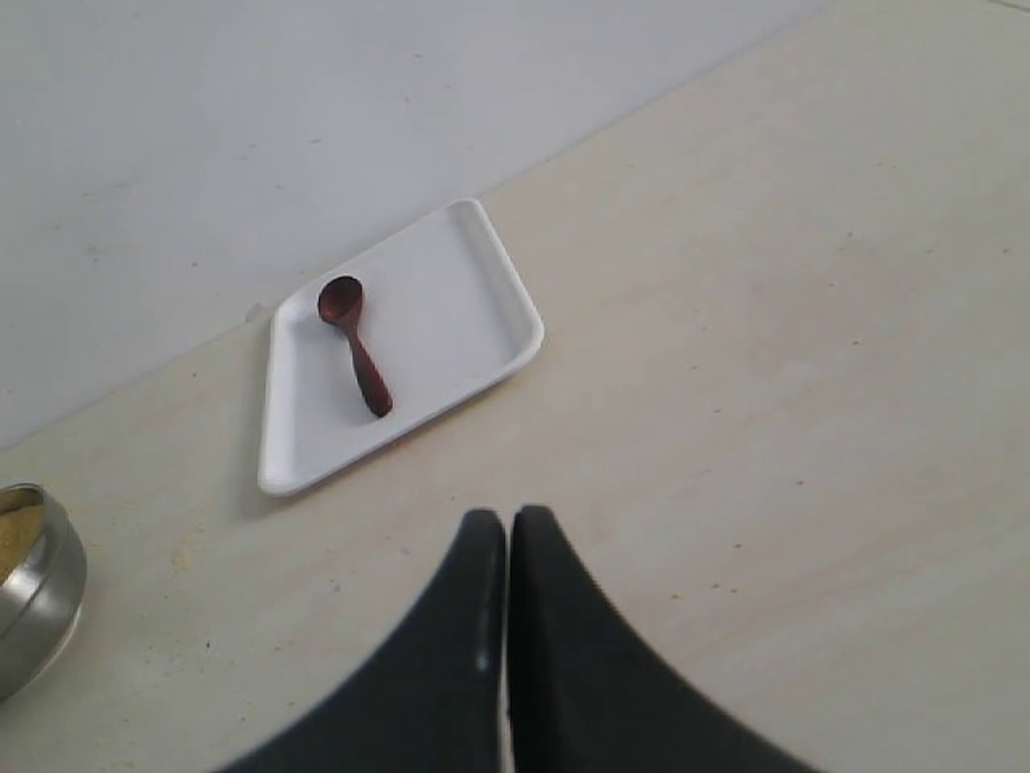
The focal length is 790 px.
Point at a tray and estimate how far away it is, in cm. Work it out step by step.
Pixel: (469, 290)
Edges: (264, 410), (514, 270)
Size in pixels = sqrt((514 - 264)**2 + (410 - 270)**2) = 287 px
Actual size ~ 19.6 cm
Depth = focal length * actual size / size in pixels = 790 * 19.6 / 287 = 54.0 cm
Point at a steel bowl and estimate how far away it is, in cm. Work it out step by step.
Pixel: (24, 582)
Edges: (43, 491), (43, 667)
Size in pixels = 667 - 491 = 176 px
Actual size ~ 9.7 cm
Depth = focal length * actual size / size in pixels = 790 * 9.7 / 176 = 43.5 cm
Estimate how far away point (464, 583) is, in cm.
9.1
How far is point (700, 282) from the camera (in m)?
0.448
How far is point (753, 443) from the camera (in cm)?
34.7
